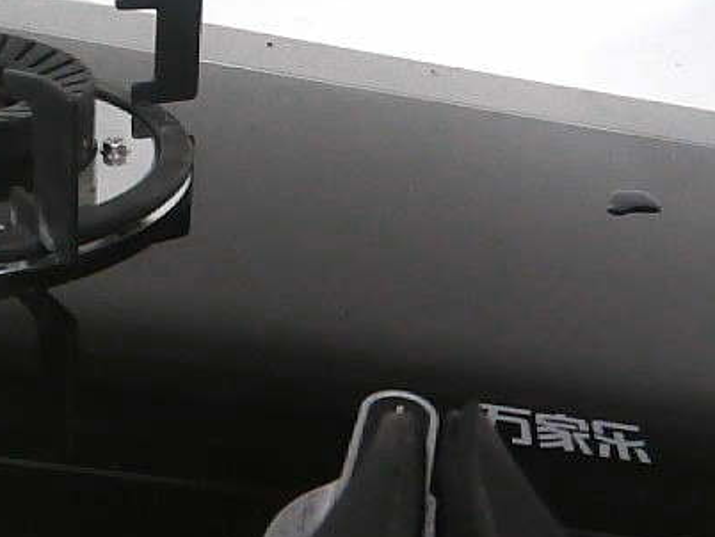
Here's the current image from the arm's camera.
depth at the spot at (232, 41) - 520 millimetres
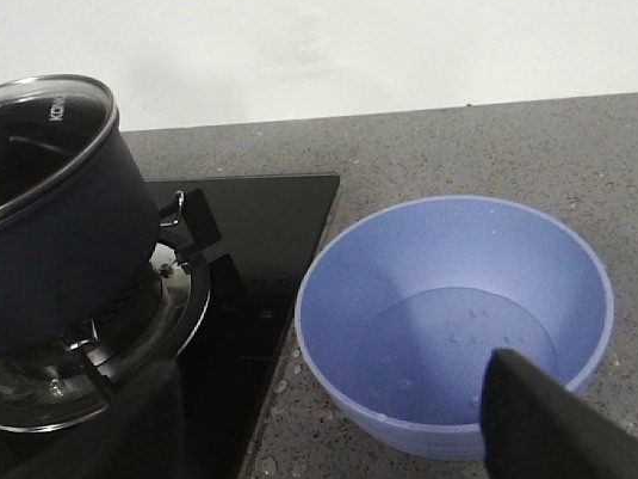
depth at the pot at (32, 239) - 287 millimetres
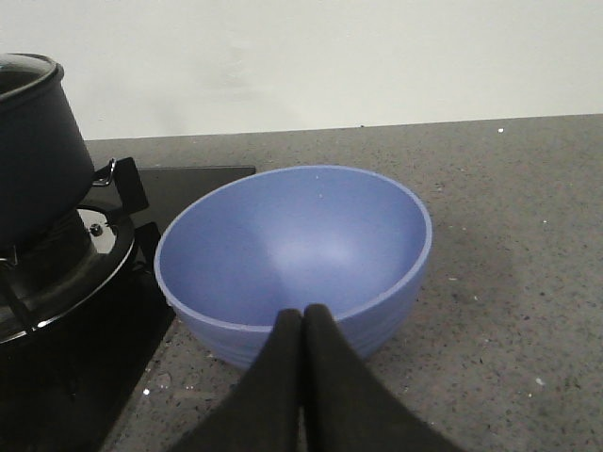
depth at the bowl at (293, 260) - 318 millimetres
